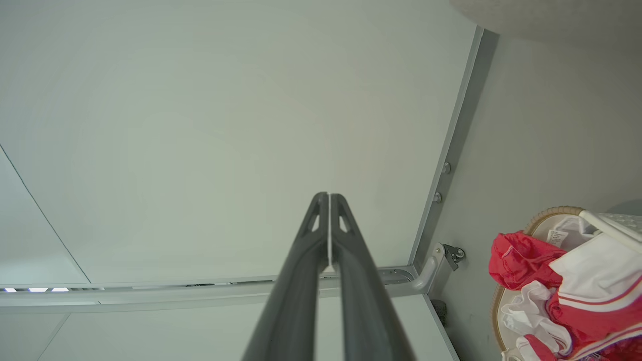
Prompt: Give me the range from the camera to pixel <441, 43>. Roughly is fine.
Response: approx. 57 cm

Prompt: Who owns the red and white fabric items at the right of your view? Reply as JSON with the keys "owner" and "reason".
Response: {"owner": null, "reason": "I can't tell from the photo who owns the fabric items."}

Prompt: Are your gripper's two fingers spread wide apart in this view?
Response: No, the tips of my two fingers are close together.

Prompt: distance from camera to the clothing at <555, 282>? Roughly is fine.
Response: approx. 35 cm

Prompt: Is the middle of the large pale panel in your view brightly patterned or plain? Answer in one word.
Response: Plain

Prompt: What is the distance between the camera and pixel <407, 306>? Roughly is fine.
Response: approx. 78 cm

